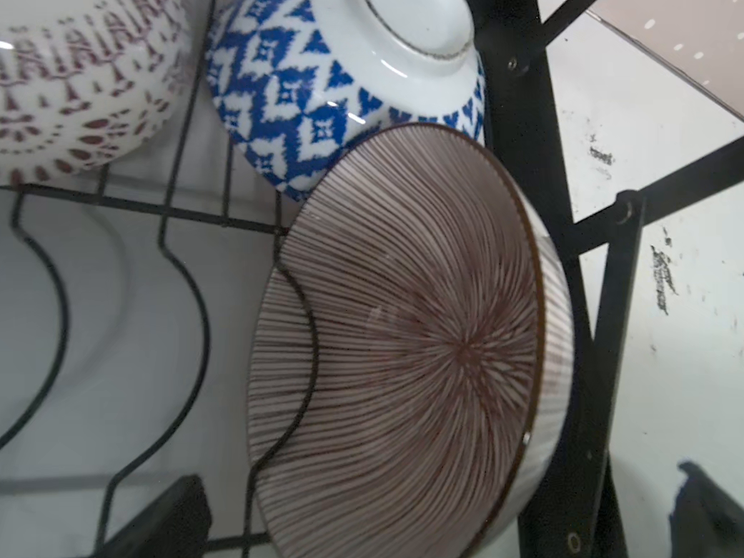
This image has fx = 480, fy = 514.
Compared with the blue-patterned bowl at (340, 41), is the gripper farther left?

no

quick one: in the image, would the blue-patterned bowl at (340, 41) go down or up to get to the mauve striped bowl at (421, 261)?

down

